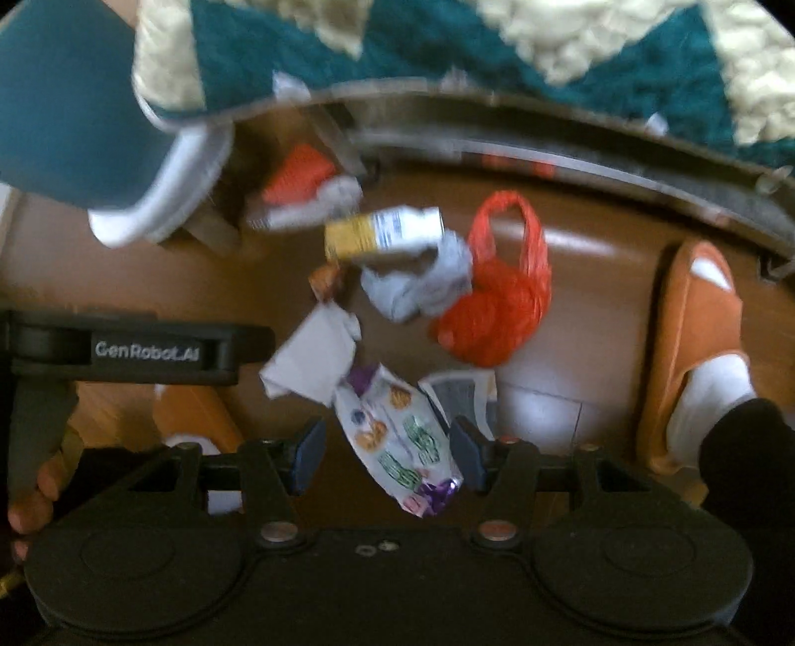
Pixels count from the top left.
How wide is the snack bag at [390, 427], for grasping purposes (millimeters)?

97mm

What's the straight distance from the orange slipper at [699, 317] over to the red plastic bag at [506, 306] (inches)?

9.2in

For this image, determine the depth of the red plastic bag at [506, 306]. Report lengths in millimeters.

379mm

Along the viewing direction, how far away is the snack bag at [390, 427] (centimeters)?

39.9cm

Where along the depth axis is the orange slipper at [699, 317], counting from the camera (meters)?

0.300m

